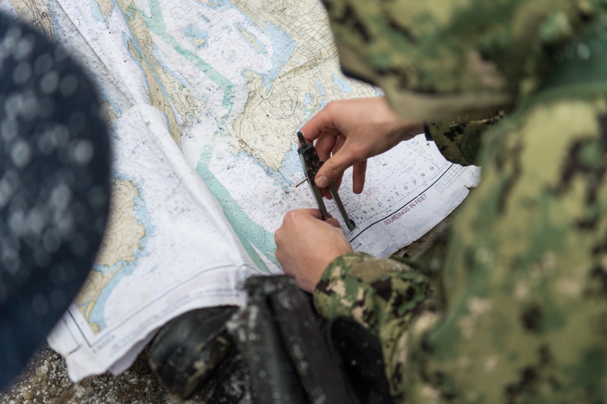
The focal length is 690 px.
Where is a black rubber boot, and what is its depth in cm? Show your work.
Pixel: (192, 349)
Endpoints: (162, 384), (228, 306)
Span in the image = sqrt((228 - 162)^2 + (384 - 306)^2) = 102 px
True span: about 15.0 cm
Distance from the camera = focal length * true span / span in the image = 690 * 15.0 / 102 = 101.5 cm
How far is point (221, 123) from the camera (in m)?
1.465
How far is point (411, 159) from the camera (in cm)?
143.5
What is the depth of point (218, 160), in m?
1.422
